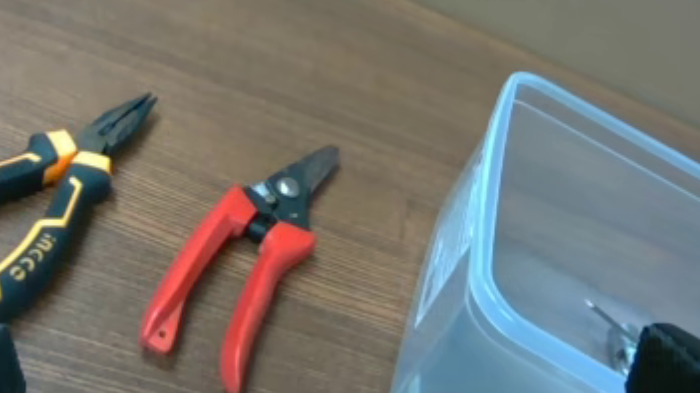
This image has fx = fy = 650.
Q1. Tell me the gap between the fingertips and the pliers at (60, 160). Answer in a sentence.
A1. The separation between the fingertips and the pliers at (60, 160) measures 22.7 centimeters.

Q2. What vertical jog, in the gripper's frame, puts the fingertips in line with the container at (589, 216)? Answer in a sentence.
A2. For the arm to point straight at the container at (589, 216), its up/down shift in the gripper's own frame is 13.4 centimeters down.

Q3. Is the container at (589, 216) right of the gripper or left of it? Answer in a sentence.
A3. To center on the container, the arm must translate right.

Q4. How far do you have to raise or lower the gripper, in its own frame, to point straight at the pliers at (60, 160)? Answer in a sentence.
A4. In the gripper's frame, the vertical correction needed to align with the pliers at (60, 160) is 6.9 centimeters down.

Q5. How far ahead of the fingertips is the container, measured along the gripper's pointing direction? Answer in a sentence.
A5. The container lies ahead of the gripper tips, along the gripper axis, by 23.4 centimeters.

